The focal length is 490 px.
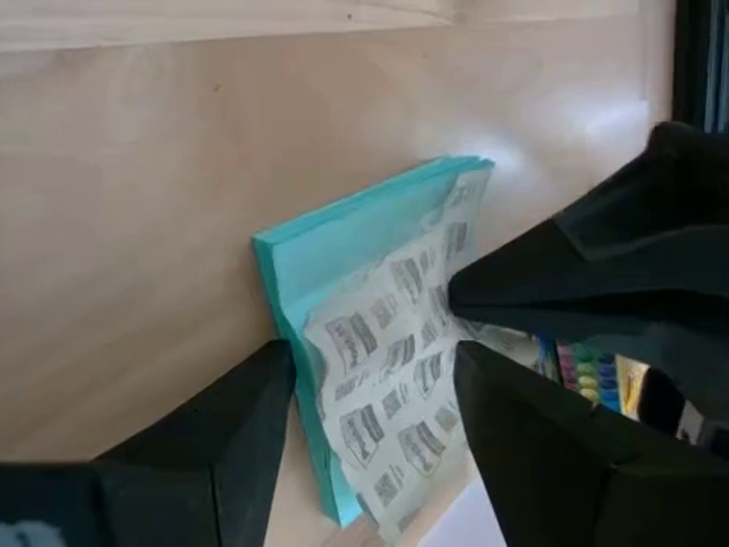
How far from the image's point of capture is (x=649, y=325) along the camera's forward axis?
0.455 feet

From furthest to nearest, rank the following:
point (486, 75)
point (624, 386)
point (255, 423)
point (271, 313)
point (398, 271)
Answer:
point (624, 386)
point (486, 75)
point (398, 271)
point (271, 313)
point (255, 423)

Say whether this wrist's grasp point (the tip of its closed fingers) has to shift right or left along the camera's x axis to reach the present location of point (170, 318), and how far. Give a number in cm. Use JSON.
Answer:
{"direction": "left", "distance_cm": 3.6}

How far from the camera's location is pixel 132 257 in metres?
0.078

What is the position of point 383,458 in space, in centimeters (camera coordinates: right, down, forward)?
(0.5, 4.8, 13.0)

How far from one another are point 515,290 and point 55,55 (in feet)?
0.395

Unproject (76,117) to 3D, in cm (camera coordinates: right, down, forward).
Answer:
(-4.3, -2.3, 7.0)

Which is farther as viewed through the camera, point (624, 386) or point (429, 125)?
point (624, 386)

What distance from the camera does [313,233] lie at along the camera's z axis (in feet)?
0.338

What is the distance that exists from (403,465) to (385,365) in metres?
0.031

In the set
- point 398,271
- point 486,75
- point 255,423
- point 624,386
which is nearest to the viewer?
point 255,423

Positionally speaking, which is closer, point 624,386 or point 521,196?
point 521,196

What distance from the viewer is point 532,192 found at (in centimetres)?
19.3

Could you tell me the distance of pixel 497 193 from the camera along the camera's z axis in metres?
0.171

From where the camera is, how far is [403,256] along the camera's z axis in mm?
131

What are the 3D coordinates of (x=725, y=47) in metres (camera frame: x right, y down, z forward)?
(0.240, -0.151, 0.348)

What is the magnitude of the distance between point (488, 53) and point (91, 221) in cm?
13.0

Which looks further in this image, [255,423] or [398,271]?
[398,271]

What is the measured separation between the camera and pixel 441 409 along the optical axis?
0.151 m

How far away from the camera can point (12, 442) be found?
2.68 inches

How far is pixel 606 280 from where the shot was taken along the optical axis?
135 millimetres

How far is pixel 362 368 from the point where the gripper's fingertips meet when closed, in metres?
0.011

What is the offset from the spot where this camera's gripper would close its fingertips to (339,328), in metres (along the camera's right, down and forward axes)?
(-0.007, -0.006, 0.004)

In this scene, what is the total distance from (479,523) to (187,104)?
0.561 feet

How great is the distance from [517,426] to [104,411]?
2.64 inches

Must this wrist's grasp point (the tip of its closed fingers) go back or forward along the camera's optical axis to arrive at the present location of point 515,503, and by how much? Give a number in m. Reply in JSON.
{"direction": "back", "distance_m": 0.028}

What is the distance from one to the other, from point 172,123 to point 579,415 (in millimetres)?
78
